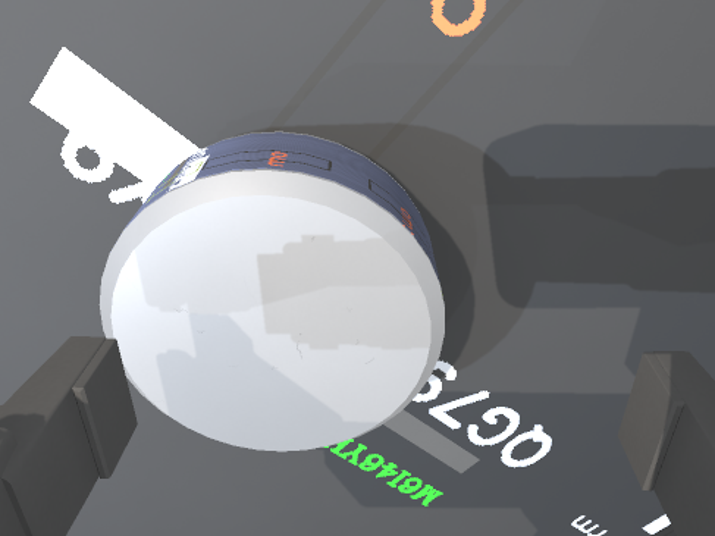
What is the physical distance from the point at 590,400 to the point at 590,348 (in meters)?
0.023

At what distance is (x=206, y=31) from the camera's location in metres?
0.144

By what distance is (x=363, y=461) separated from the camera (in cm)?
21.8

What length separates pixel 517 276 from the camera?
177mm

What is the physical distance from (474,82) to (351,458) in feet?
0.455

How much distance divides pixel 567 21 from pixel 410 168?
0.170ft

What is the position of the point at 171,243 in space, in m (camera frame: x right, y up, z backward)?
(-0.041, 0.005, -0.132)

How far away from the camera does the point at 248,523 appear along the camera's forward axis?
0.771 feet

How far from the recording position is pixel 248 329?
144 mm

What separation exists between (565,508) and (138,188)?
0.647ft

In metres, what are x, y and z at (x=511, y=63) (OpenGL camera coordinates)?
(0.038, 0.051, -0.147)

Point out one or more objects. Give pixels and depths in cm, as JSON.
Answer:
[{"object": "can", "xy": [276, 294], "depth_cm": 13.9}]

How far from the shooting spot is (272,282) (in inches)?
5.41

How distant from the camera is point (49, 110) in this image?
153 mm

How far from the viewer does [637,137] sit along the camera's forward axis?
0.156 m
